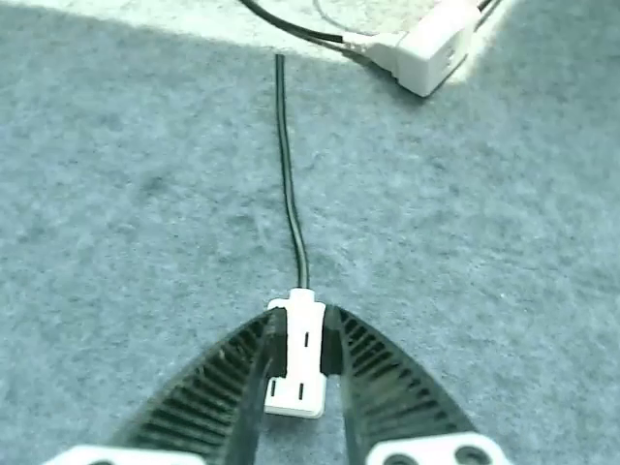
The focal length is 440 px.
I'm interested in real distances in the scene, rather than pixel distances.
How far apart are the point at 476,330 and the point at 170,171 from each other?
17.5cm

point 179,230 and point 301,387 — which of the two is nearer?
point 301,387

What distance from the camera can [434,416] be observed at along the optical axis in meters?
0.086

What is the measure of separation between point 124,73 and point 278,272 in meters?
0.149

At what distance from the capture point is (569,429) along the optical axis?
0.193 m

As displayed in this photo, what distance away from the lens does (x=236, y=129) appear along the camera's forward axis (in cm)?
23.9

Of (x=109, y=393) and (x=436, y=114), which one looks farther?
(x=436, y=114)

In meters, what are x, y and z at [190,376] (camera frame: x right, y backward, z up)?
(-0.027, -0.088, -0.029)

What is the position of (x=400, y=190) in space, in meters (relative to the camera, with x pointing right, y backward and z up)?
(0.041, -0.226, 0.022)

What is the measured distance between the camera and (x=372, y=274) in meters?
0.214

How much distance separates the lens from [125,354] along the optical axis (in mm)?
208

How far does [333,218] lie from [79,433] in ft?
0.507

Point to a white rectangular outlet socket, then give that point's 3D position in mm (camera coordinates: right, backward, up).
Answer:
(295, 372), at (-11, -181, -58)

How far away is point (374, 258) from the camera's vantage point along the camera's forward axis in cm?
21.6

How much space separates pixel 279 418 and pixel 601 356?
15.0cm

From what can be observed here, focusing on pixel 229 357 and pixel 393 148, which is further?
pixel 393 148

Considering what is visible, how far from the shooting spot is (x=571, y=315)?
0.206 metres

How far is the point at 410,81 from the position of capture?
0.238 meters
